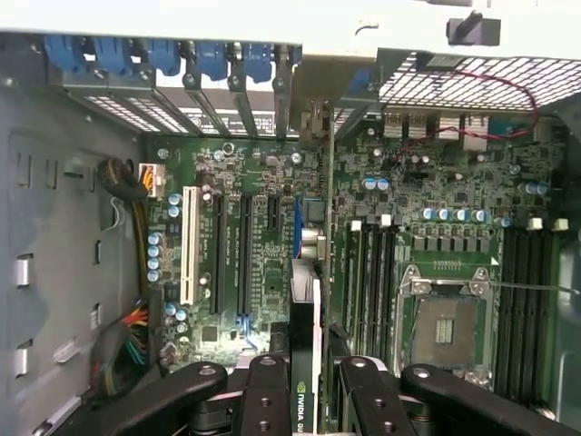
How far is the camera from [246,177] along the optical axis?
0.27 metres

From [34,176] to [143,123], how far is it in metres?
0.09

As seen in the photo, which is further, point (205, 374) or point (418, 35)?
point (418, 35)

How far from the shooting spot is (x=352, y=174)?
27.3 centimetres

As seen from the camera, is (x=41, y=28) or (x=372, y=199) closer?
(x=41, y=28)

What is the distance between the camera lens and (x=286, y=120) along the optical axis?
0.21 metres

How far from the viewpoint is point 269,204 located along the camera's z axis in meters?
0.26

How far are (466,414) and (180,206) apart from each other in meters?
0.23

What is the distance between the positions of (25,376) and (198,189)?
0.15m

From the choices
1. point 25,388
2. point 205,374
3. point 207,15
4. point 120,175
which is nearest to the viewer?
point 205,374

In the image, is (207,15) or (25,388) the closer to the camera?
(207,15)

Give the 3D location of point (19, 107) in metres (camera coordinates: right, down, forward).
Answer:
(-0.110, -0.047, 0.144)

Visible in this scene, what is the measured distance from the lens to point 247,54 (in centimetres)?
14.7

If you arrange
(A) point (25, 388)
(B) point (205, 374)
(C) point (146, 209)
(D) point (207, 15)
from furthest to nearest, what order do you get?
(C) point (146, 209) → (A) point (25, 388) → (D) point (207, 15) → (B) point (205, 374)

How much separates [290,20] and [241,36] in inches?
0.70

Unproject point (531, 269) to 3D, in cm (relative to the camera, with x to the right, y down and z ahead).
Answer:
(18.9, 3.7, 27.6)

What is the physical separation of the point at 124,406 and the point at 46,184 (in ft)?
0.42

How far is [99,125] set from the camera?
0.680 ft

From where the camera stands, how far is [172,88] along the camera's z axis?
165mm

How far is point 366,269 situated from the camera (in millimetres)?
275

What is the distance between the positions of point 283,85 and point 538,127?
0.653ft

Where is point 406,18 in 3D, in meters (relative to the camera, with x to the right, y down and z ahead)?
(0.040, -0.070, 0.121)

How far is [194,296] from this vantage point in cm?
26.3
